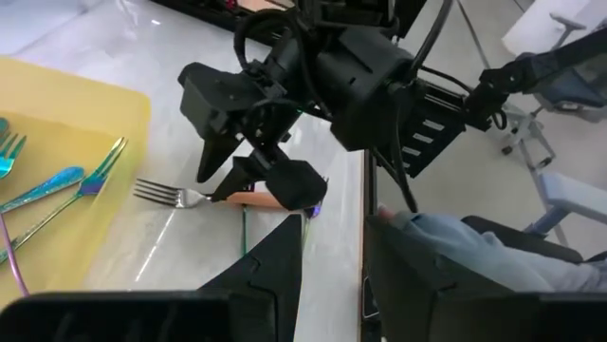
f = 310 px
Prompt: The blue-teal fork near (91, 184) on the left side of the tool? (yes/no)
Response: Yes

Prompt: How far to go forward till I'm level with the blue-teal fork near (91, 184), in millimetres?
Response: 180

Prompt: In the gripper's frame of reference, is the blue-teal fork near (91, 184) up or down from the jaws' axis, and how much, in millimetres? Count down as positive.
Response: 56

